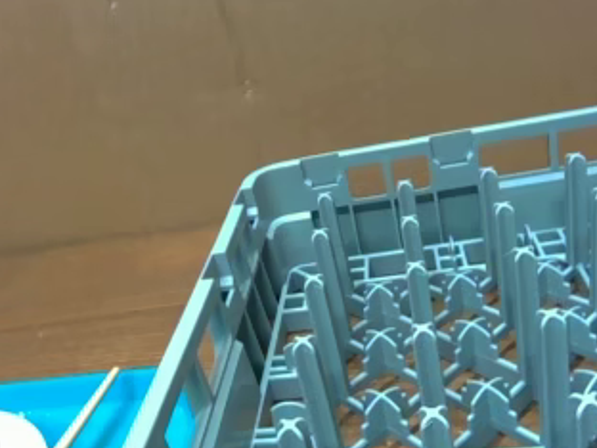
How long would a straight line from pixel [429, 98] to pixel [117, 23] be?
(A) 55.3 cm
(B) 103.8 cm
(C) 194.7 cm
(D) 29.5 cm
D
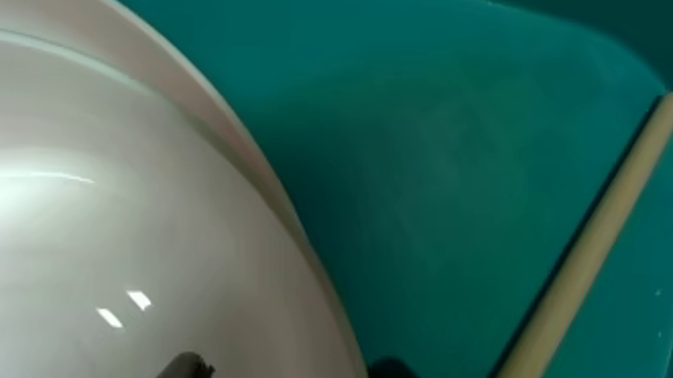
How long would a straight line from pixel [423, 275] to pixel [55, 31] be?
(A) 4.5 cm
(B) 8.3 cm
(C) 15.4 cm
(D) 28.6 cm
B
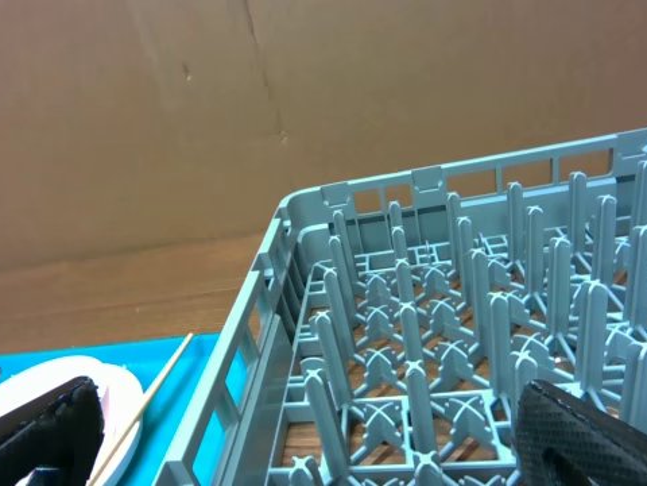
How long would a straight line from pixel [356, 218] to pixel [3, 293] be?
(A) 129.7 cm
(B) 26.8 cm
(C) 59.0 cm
C
